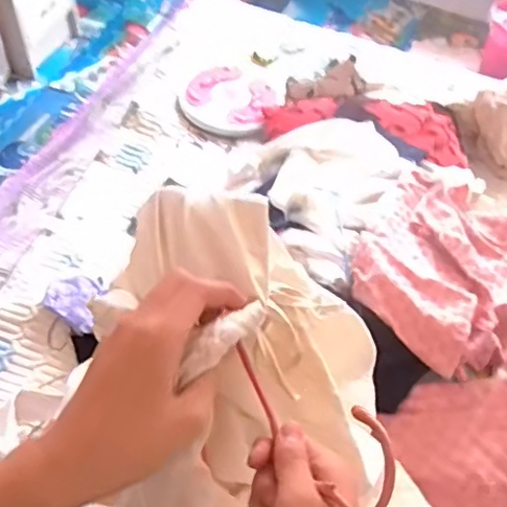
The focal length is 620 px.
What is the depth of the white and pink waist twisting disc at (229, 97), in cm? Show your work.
Opposite edges: (177, 99), (283, 99)
Actual span ≈ 26.4 cm
Span in pixels = 283 - 177 = 106 px
Depth = focal length · actual span / span in pixels = 620 · 26.4 / 106 = 154.4 cm
